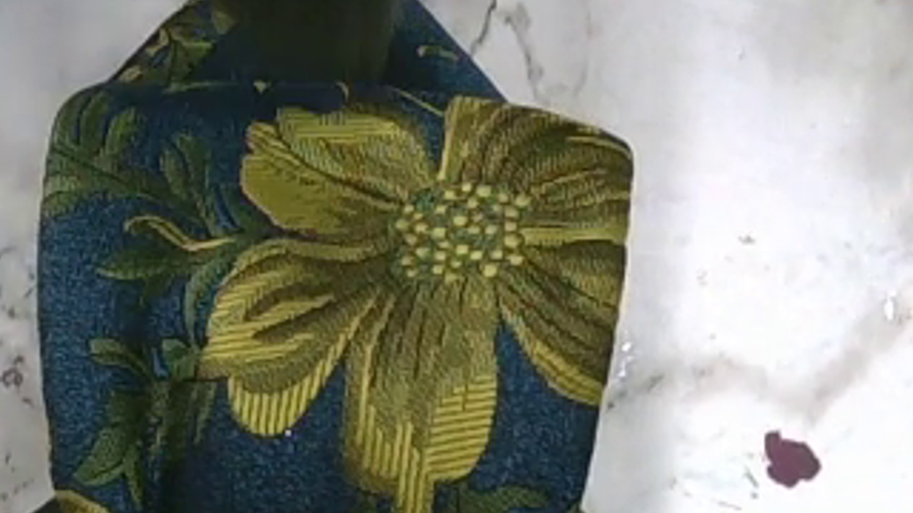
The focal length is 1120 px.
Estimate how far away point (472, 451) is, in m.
0.10
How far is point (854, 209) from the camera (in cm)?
17.5
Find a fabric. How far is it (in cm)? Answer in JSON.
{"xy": [329, 297], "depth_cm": 9.7}
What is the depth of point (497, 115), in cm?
10.5
